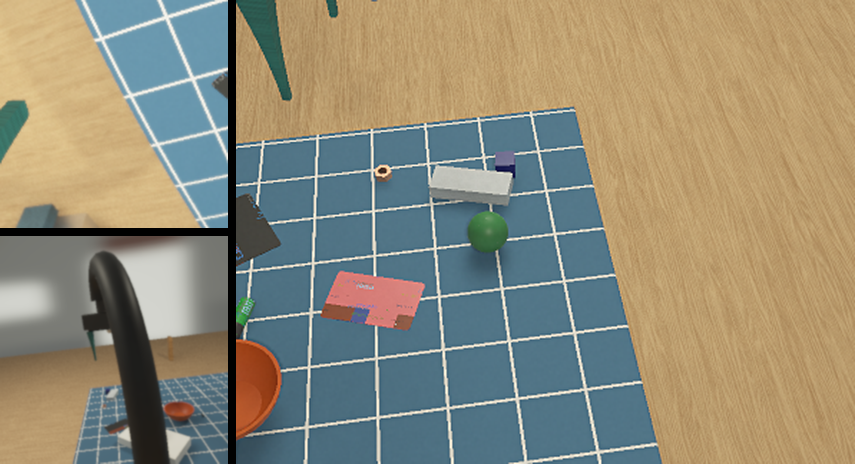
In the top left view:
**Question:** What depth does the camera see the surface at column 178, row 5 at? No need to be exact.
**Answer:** 30 centimetres

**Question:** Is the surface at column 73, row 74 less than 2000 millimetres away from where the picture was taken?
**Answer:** Yes

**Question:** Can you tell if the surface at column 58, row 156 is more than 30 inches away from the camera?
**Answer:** Yes

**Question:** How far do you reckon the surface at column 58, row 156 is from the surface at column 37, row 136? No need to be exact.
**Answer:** 10 centimetres

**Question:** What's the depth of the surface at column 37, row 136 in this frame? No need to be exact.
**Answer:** 134 centimetres

